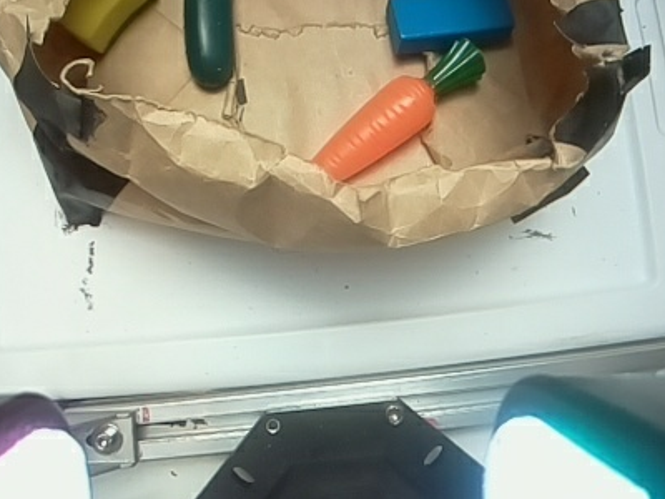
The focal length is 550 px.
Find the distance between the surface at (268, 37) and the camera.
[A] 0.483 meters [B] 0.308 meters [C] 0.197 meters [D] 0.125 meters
[B] 0.308 meters
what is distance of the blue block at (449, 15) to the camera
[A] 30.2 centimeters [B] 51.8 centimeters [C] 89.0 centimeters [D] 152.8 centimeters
[A] 30.2 centimeters
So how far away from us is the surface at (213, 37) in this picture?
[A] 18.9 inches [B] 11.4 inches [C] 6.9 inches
[B] 11.4 inches
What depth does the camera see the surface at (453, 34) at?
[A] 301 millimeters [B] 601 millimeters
[A] 301 millimeters
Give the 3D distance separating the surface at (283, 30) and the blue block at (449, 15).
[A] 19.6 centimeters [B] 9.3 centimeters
[B] 9.3 centimeters
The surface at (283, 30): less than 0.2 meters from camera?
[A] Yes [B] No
[B] No
